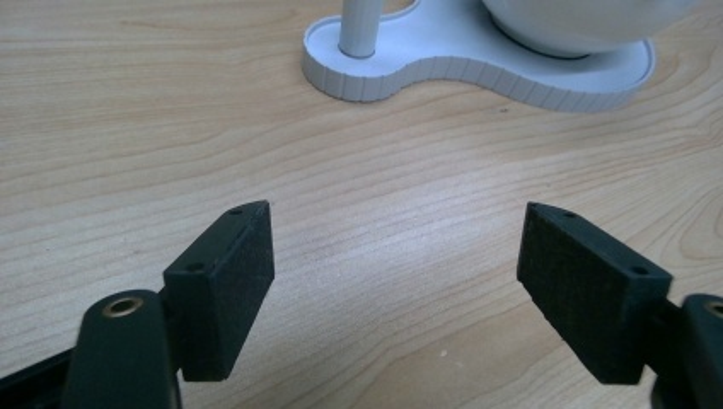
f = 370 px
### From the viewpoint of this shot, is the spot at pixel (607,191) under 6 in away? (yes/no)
no

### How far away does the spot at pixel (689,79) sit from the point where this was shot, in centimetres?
Roughly 27.0 cm from the viewpoint.

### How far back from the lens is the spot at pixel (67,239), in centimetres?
Looks like 13.2 cm.

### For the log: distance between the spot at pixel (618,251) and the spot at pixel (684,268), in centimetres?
Straight line: 14.2 cm.

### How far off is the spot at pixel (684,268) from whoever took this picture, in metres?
The spot at pixel (684,268) sits about 0.171 m away.

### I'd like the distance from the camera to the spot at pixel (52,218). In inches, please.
The spot at pixel (52,218) sits about 5.3 in away.

